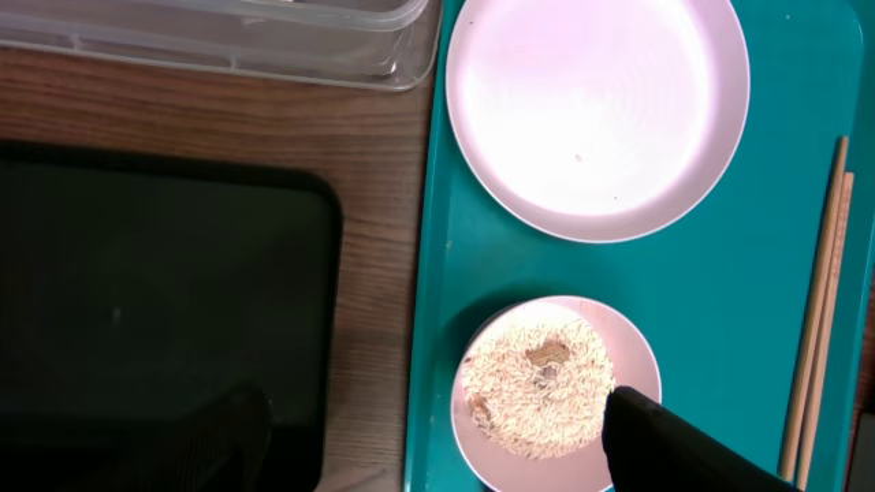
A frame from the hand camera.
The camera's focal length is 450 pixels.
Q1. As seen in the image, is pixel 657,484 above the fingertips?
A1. no

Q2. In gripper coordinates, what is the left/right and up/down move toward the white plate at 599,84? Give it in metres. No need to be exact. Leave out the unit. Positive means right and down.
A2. +0.10, -0.04

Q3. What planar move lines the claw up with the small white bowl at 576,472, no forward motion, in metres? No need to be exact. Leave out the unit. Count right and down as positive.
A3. +0.08, +0.16

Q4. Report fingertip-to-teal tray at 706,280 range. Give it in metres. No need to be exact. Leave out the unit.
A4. 0.27

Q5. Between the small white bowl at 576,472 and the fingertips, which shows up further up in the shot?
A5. the fingertips

